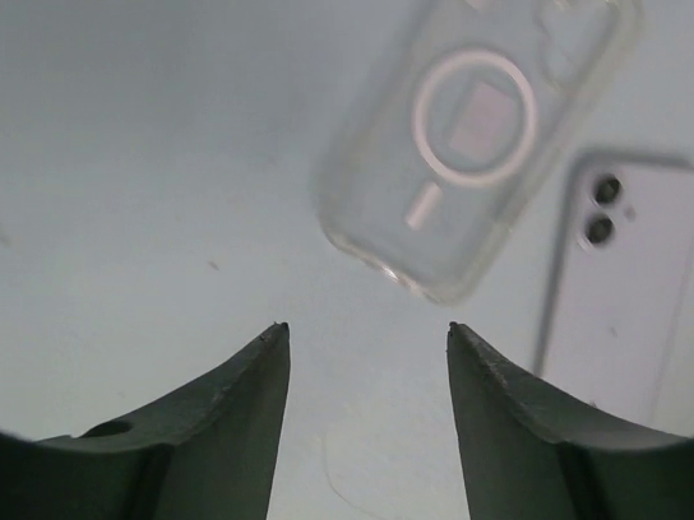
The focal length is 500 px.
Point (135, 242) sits 20.0 centimeters from the camera.
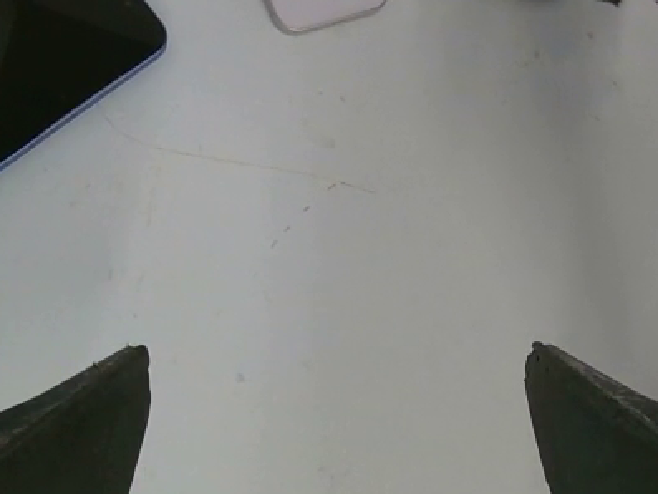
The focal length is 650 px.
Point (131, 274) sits 31.9 centimeters from the camera.
